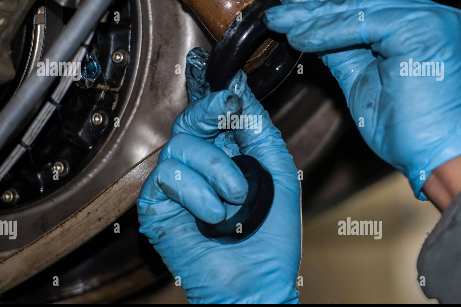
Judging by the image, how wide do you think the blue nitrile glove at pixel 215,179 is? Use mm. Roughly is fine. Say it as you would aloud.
One hundred twelve millimetres
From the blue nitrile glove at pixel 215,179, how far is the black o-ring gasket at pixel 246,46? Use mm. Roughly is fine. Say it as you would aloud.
Eighty-seven millimetres
